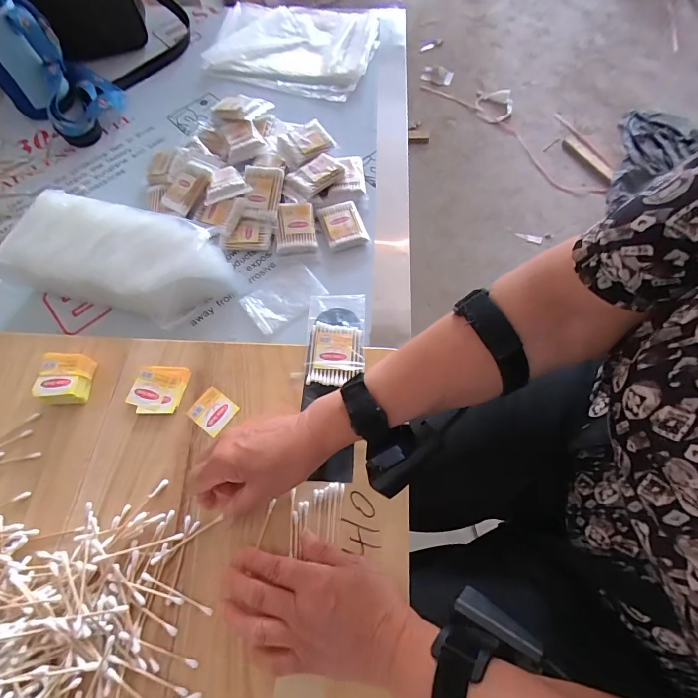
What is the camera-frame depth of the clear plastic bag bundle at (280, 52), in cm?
74.7
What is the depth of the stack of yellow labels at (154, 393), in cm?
41.7
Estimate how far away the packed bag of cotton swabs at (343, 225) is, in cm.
56.6
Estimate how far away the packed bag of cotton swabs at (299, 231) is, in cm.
56.0
